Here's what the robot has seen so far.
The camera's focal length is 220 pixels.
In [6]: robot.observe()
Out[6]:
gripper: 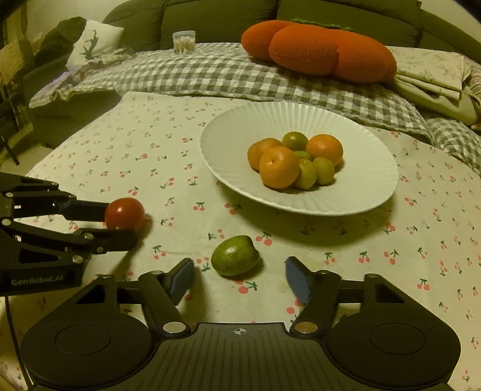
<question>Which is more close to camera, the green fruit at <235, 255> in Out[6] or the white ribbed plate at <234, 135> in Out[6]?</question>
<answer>It's the green fruit.</answer>
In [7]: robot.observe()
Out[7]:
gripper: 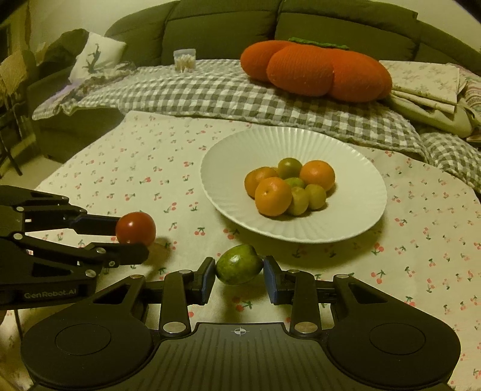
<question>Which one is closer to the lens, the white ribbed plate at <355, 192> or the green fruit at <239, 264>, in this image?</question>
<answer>The closer one is the green fruit.</answer>
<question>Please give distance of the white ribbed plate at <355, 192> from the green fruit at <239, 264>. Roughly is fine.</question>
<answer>I get 7 in.</answer>
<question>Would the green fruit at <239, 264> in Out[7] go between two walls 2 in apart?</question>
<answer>yes</answer>
